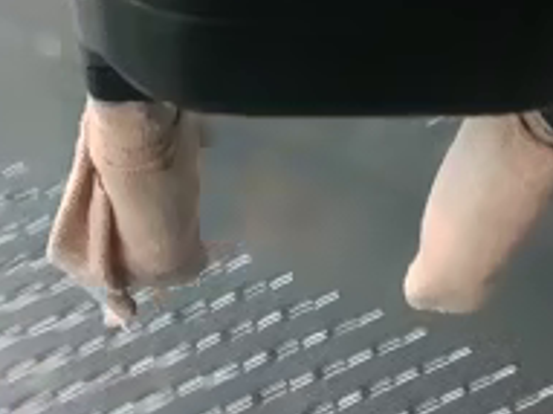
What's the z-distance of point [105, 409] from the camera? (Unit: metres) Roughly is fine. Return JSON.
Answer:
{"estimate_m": 0.32}
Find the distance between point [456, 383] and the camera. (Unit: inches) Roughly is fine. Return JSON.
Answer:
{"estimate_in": 14}
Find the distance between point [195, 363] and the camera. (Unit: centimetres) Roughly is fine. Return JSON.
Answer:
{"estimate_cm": 34}
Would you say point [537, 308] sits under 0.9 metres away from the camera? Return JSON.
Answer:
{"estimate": true}
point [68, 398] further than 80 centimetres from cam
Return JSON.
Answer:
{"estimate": false}
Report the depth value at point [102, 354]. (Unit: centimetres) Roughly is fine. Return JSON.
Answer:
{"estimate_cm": 33}
